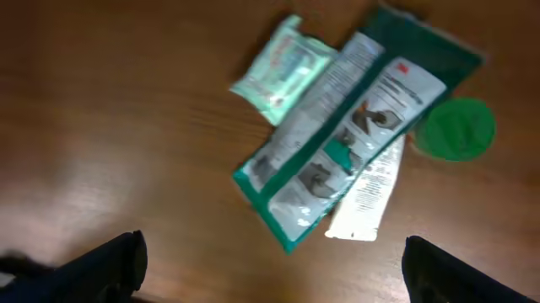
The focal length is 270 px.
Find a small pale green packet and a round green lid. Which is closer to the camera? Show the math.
Small pale green packet: at (283, 71), depth: about 35.1 cm
Round green lid: at (457, 129), depth: about 27.4 cm
Compare the depths: 27.4 < 35.1
Answer: round green lid
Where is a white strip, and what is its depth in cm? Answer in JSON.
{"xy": [366, 198], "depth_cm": 35.0}
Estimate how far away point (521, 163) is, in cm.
34.0
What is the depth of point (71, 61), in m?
0.448
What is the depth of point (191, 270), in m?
0.442
